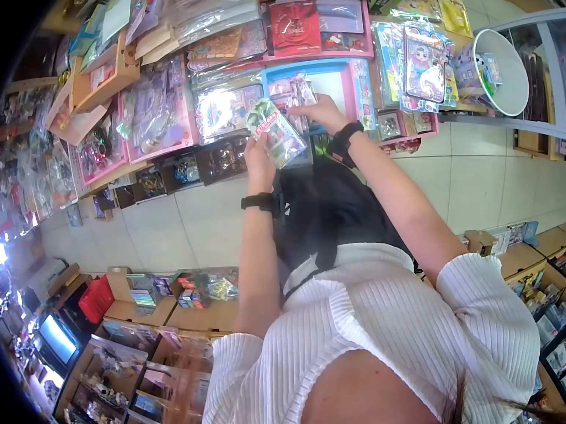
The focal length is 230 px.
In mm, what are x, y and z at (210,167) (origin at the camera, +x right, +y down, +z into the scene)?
(-414, -248, 1204)

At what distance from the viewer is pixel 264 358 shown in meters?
0.200

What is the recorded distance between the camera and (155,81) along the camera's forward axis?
1.322 feet

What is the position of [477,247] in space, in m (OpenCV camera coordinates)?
(1.330, 0.242, 1.117)

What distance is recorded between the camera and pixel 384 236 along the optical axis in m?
0.391

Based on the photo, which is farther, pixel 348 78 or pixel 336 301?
pixel 348 78

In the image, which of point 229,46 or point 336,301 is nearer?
point 336,301

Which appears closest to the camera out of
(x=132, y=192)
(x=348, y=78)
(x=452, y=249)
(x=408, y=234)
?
(x=452, y=249)

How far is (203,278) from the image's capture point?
58.91 inches

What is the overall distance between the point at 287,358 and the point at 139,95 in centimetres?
58.4

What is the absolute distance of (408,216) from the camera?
11.76 inches

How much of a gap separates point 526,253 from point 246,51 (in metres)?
2.628

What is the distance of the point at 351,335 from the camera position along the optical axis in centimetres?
17.7

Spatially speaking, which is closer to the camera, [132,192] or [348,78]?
[348,78]

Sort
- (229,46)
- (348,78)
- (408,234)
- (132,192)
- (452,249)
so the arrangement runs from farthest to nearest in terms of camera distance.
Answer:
(132,192)
(348,78)
(229,46)
(408,234)
(452,249)

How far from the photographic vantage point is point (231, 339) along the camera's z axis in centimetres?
26.1

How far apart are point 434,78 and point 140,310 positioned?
2114 mm

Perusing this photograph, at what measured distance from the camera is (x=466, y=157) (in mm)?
1114

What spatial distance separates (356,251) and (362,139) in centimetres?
19.3

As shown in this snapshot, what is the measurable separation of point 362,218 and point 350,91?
28.8 centimetres

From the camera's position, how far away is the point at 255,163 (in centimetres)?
41.6

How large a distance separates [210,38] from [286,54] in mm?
172

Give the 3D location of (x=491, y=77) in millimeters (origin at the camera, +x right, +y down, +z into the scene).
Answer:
(472, -338, 285)
